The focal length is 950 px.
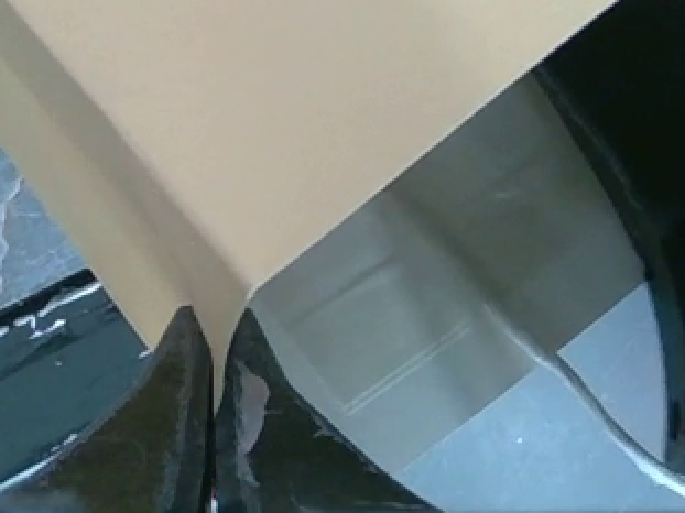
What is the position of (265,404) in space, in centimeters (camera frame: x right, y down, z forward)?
(-0.9, 1.6, 10.3)

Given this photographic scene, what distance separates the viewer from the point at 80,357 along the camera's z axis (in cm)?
38.1

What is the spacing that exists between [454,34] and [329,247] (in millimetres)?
62

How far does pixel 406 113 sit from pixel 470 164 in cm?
6.7

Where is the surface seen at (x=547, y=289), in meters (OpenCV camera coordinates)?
(0.040, 0.006, 0.199)

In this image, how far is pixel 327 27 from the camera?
14.3 centimetres

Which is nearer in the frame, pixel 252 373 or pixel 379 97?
pixel 252 373

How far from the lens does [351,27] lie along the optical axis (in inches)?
5.65

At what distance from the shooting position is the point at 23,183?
1.139 feet

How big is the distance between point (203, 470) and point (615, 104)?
0.14 metres

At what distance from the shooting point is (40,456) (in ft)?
1.25

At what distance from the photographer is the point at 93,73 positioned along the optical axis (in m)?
0.14

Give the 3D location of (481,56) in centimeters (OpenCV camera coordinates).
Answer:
(2.0, -3.0, 14.5)

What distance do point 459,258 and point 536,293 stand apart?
1.7 centimetres

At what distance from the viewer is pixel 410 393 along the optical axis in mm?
192

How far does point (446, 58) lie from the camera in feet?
0.47

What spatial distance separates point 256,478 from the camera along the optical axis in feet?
0.27

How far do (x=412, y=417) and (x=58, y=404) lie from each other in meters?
0.23

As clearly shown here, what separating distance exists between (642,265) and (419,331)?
46 mm
